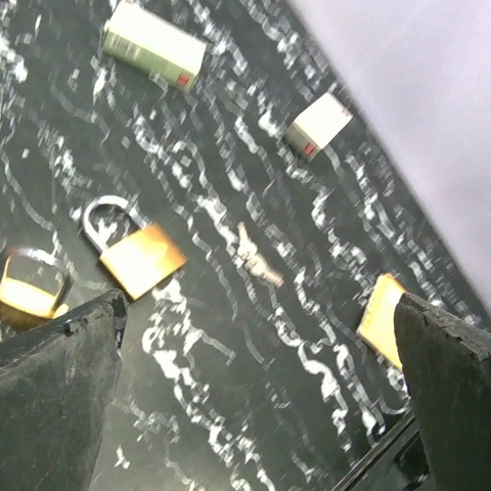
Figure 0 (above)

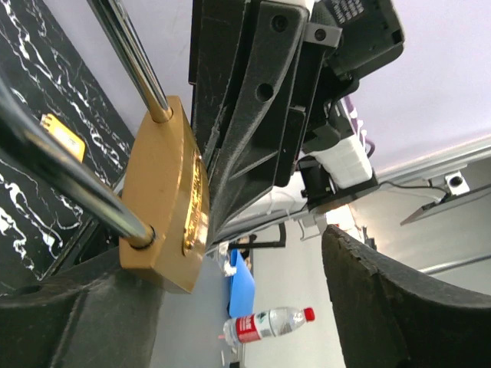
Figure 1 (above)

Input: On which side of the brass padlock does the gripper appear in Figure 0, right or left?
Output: right
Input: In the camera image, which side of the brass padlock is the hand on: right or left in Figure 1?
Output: right
